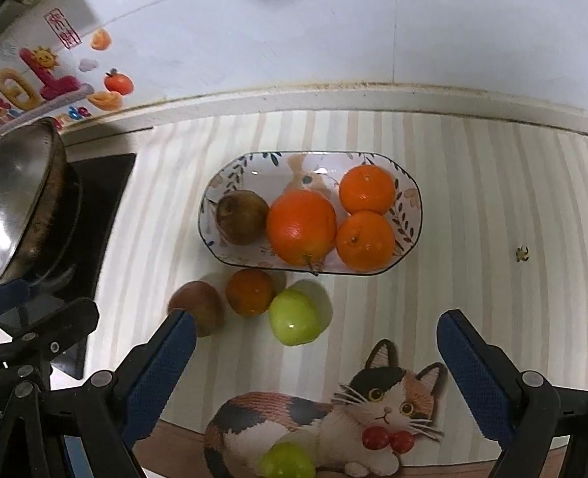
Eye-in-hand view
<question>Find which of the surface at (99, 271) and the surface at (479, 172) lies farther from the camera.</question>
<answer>surface at (99, 271)</answer>
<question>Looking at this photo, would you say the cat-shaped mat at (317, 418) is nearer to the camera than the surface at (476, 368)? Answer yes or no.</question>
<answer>No.</answer>
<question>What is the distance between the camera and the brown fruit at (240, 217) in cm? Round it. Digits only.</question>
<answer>35</answer>
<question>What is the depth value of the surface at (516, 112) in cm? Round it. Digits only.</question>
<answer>37</answer>
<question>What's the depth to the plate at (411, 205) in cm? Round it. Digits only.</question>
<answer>35</answer>
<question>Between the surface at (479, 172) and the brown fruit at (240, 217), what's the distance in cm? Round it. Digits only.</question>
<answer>32</answer>
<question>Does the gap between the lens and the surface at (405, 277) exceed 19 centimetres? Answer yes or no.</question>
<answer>Yes.</answer>
